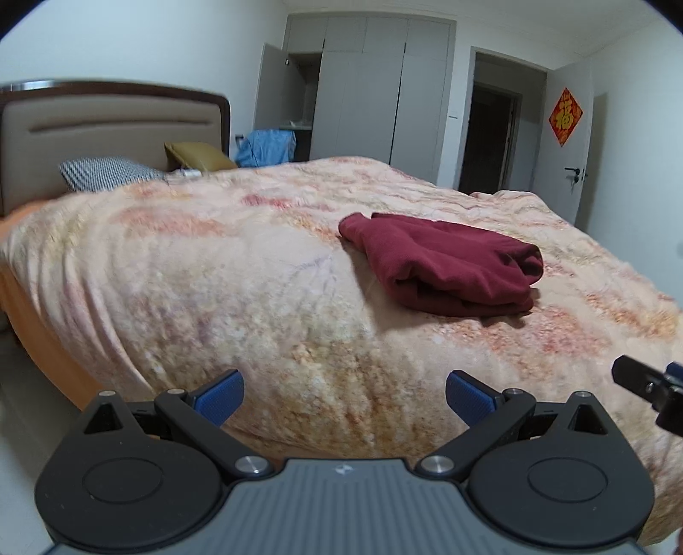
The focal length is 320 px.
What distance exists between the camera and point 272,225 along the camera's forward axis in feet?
1.624

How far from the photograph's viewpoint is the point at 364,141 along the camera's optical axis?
284.4cm

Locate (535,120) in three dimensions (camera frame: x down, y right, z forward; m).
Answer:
(-2.339, 2.500, 3.172)

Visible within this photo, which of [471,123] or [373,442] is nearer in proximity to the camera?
[373,442]

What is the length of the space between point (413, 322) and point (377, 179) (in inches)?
57.84

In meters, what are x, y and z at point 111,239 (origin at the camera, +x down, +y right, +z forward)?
(-0.088, -0.362, 0.384)

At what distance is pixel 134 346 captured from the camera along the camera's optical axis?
283mm

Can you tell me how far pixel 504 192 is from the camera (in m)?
1.676

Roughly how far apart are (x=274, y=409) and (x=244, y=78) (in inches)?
117.97

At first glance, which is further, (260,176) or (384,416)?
(260,176)

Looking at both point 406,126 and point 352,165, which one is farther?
point 406,126

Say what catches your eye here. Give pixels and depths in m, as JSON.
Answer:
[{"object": "padded headboard", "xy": [107, 124], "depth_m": 1.043}, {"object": "blue cloth", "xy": [267, 147], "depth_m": 2.571}, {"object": "red diamond decoration", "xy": [566, 116], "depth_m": 1.911}, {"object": "olive cushion", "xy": [199, 156], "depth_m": 1.557}]

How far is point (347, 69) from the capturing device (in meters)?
2.575

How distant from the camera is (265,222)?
52.3 centimetres

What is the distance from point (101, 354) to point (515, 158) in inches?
184.16

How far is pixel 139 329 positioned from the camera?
0.952ft

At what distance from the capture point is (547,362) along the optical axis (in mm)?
261

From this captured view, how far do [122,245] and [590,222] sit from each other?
10.149 ft
